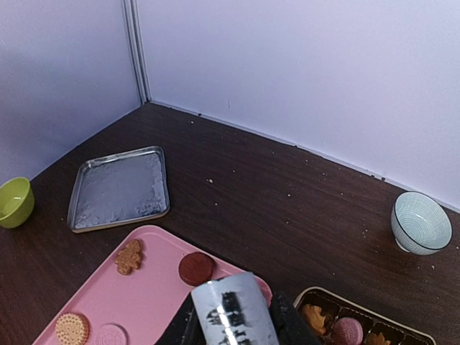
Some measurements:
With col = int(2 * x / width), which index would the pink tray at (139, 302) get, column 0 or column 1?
Column 0
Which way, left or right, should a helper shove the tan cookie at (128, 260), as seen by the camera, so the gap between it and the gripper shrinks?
Right
